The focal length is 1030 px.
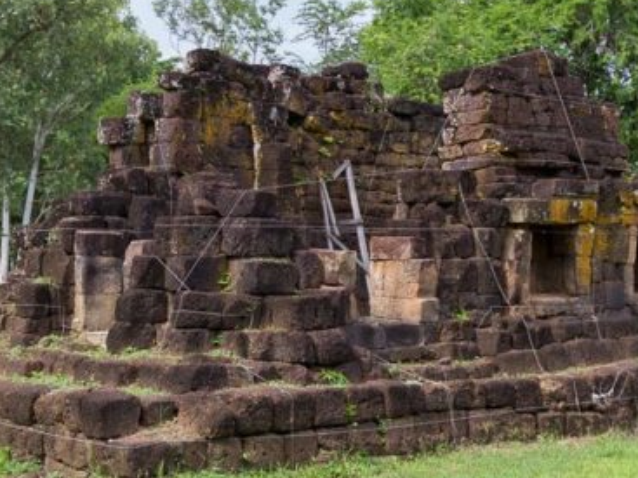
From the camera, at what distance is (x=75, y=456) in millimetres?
7764

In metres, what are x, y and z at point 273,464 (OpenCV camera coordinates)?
(-0.34, 1.70, 7.88)

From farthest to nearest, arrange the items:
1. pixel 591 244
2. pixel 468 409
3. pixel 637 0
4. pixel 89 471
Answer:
pixel 637 0
pixel 591 244
pixel 468 409
pixel 89 471

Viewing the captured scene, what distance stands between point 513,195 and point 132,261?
14.1 ft

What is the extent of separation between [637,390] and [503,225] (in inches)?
86.9

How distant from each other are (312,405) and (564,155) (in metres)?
5.91

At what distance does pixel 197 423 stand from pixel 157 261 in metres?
2.30

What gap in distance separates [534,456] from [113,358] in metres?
3.70

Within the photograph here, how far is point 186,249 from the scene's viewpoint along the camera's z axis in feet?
30.9

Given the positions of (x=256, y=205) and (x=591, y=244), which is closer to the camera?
(x=256, y=205)

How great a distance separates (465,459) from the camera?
8.53 meters

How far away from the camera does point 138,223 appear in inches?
440

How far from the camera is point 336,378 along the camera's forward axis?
8.75 meters

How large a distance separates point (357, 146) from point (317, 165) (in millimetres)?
706

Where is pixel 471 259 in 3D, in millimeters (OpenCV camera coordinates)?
(1591, 218, 10683)

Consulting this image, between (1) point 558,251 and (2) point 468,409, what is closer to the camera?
(2) point 468,409

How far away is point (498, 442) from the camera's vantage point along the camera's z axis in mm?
9237

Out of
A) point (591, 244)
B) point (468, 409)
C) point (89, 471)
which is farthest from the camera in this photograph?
point (591, 244)

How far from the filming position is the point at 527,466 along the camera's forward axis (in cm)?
820

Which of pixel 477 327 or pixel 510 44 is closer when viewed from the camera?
pixel 477 327

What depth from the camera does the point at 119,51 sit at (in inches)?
1368

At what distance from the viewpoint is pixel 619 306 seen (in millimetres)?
11630

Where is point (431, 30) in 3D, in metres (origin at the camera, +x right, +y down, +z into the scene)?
(2.81, -5.21, 25.55)
